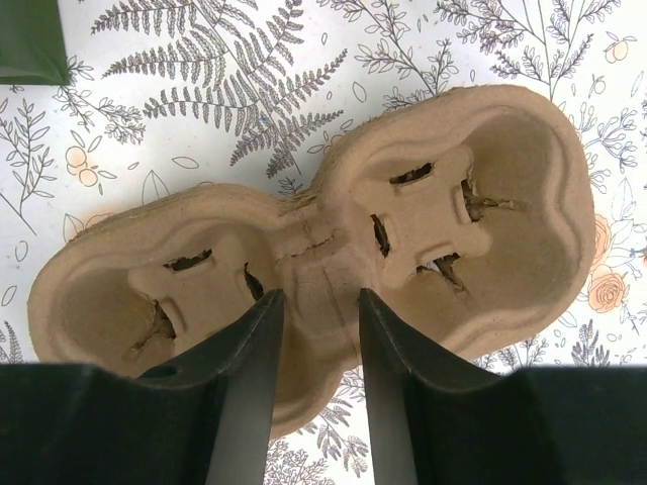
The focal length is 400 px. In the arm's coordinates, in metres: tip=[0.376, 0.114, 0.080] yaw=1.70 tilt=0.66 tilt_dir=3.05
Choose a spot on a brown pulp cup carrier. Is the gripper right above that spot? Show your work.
Brown pulp cup carrier: pixel (450, 206)
Spot straight below the gripper: (320, 297)
Gap right in the image ≈ 0.069 m
Gap up in the image ≈ 0.027 m
Image right, in the arm's axes = (cos(yaw), sin(yaw)) = (cos(1.70), sin(1.70)) = (-0.129, 0.992)
Image up, in the arm's axes = (-sin(yaw), cos(yaw)) = (-0.992, -0.129)
Move = gap right × image right + gap up × image up = 0.069 × (-0.129, 0.992) + 0.027 × (-0.992, -0.129) = (-0.036, 0.065) m
New position = tip + move = (0.376, 0.114) + (-0.036, 0.065) = (0.340, 0.179) m
Distance to move = √((-0.036)² + 0.065²) = 0.074 m
Lined up (within 0.02 m)? 0.074 ≥ 0.02, so no
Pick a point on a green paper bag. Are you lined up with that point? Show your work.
Green paper bag: pixel (32, 45)
Spot straight below the gripper: (320, 297)
Gap right in the image ≈ -0.105 m
Gap up in the image ≈ 0.092 m
Image right, in the arm's axes = (cos(yaw), sin(yaw)) = (cos(1.70), sin(1.70)) = (-0.129, 0.992)
Image up, in the arm's axes = (-sin(yaw), cos(yaw)) = (-0.992, -0.129)
Move = gap right × image right + gap up × image up = -0.105 × (-0.129, 0.992) + 0.092 × (-0.992, -0.129) = (-0.078, -0.116) m
New position = tip + move = (0.376, 0.114) + (-0.078, -0.116) = (0.298, -0.002) m
Distance to move = √((-0.078)² + (-0.116)²) = 0.140 m
Lined up (within 0.02 m)? 0.140 ≥ 0.02, so no
